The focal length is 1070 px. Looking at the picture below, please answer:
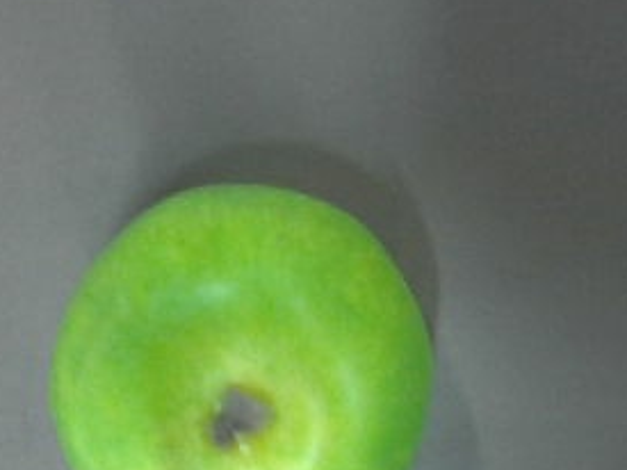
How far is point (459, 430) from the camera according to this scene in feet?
0.87

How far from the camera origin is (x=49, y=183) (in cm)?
26.6

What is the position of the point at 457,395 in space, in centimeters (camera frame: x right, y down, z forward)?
(3.6, 4.0, 26.5)

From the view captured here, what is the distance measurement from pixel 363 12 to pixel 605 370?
105 mm

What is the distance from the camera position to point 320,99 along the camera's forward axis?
25.6 cm

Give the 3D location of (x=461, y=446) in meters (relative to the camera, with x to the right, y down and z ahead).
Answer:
(0.037, 0.053, 0.267)

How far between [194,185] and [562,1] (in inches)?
3.82

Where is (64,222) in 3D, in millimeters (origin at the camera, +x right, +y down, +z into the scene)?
(-62, -3, 266)

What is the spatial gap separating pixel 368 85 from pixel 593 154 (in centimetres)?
5.6

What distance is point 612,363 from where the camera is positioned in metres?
0.26

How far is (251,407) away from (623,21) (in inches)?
4.81

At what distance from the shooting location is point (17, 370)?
27.3cm

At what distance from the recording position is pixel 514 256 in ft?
0.84

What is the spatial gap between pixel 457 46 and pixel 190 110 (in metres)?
0.07

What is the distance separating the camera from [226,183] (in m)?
0.26

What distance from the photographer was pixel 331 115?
256mm

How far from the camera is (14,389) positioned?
10.76 inches

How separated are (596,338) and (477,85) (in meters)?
0.07
